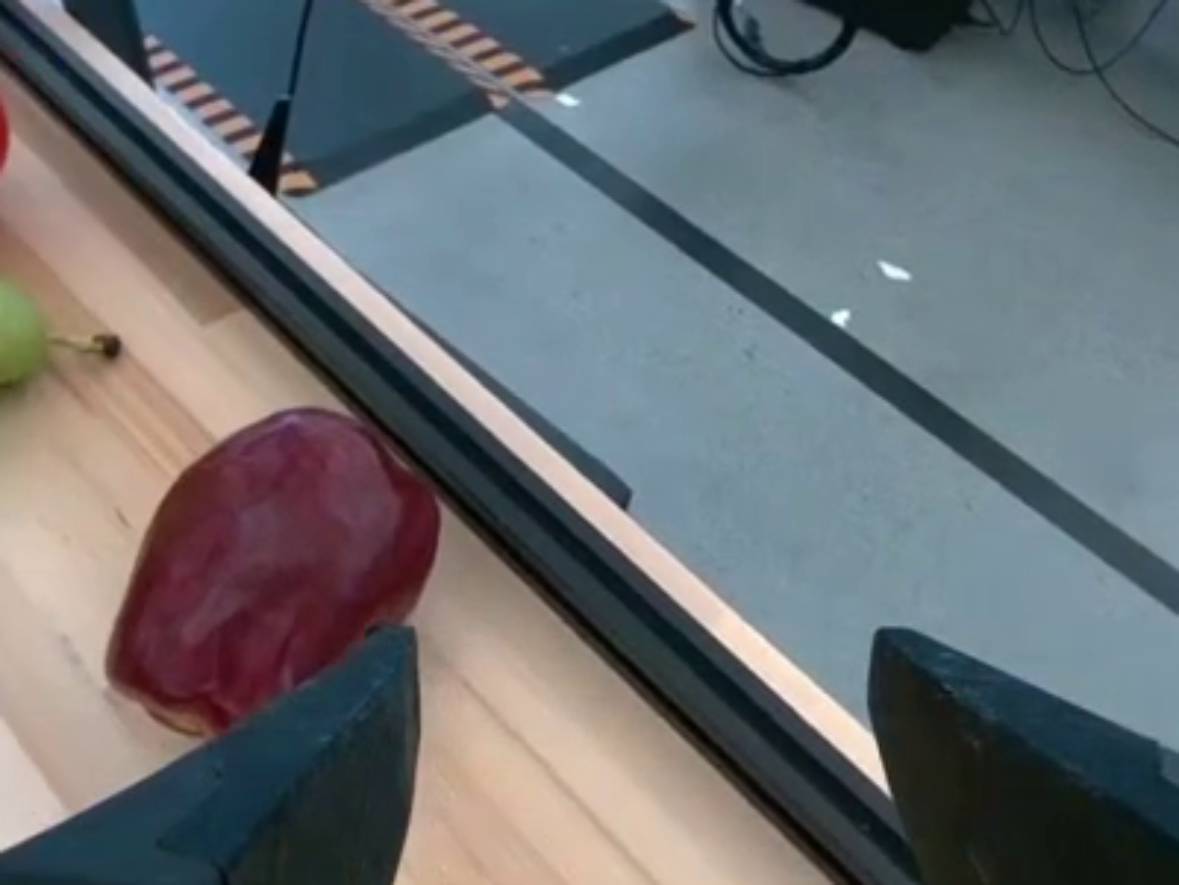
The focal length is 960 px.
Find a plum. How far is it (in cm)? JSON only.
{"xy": [271, 565], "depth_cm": 21.5}
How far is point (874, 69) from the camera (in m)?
2.010
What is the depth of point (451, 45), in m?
1.898
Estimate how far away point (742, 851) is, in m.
0.246
